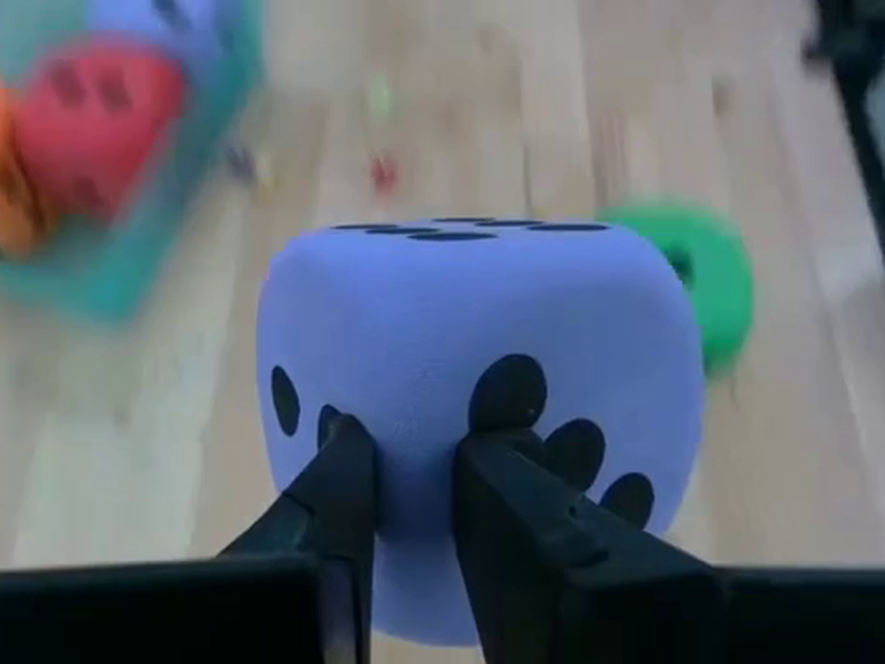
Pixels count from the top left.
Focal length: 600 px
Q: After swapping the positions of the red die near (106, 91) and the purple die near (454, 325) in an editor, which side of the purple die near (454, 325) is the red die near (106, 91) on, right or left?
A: right
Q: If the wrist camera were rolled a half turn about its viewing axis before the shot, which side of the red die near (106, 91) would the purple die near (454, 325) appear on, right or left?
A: left
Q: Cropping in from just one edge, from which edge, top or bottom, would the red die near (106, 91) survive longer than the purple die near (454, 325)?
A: bottom
